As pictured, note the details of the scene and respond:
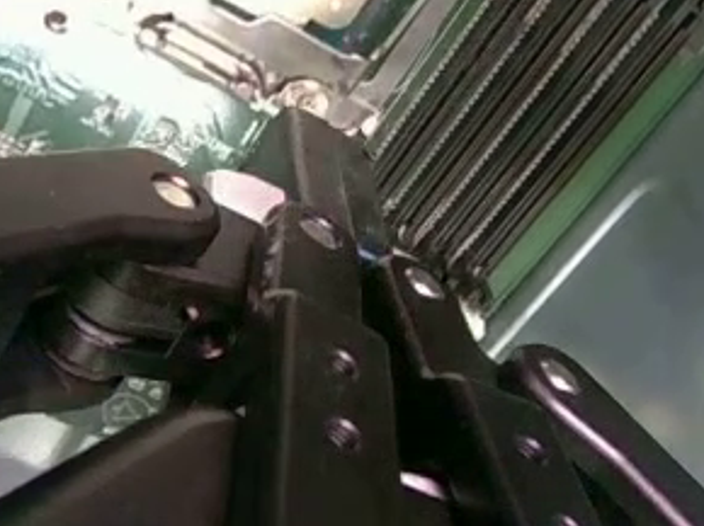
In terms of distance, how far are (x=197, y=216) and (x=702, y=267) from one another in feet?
0.36

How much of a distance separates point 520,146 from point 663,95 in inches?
1.22

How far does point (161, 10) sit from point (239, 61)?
0.02 metres

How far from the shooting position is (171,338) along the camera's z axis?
0.11m

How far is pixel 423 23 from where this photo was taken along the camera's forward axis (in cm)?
19.4

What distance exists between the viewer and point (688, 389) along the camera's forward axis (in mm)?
174

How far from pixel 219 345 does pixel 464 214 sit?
0.363 ft

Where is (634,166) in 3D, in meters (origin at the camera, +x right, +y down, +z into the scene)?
(0.060, -0.021, 0.213)

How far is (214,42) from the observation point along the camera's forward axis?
188 millimetres

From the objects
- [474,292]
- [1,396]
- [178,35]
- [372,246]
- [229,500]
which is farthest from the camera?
[474,292]

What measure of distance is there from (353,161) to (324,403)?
0.08 metres

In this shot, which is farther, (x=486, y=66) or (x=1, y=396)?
(x=486, y=66)

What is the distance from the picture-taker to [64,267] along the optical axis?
0.10 metres

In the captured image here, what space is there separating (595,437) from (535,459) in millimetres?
21

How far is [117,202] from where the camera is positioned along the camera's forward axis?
102 mm

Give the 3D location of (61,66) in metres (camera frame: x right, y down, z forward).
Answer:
(-0.060, -0.041, 0.193)

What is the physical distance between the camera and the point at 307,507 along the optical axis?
0.07 m

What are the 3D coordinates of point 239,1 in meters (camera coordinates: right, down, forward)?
(-0.022, -0.051, 0.183)

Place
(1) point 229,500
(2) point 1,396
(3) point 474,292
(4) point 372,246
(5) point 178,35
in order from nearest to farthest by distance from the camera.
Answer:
(1) point 229,500, (2) point 1,396, (4) point 372,246, (5) point 178,35, (3) point 474,292

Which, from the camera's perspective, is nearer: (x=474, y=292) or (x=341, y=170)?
(x=341, y=170)

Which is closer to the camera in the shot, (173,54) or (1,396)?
(1,396)

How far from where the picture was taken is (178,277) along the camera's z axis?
107 millimetres

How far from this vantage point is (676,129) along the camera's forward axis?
20.8 cm
